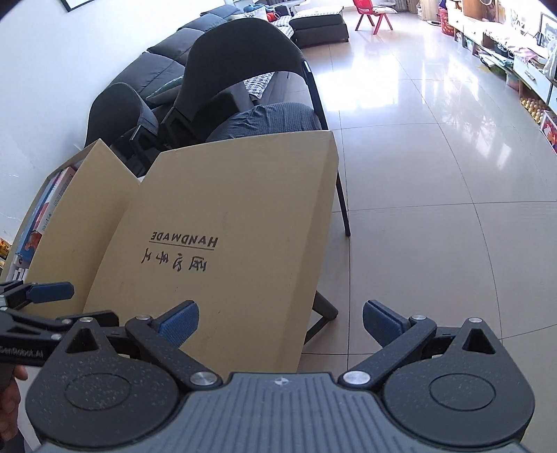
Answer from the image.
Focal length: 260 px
The camera's distance to the spot at (456, 100) is greater than its distance to the spot at (227, 290) by 112.3 cm.
The distance from the camera to the spot at (307, 415) is 4.6 cm.
The distance of the spot at (456, 100) from the spot at (227, 290) is about 197.9 cm.
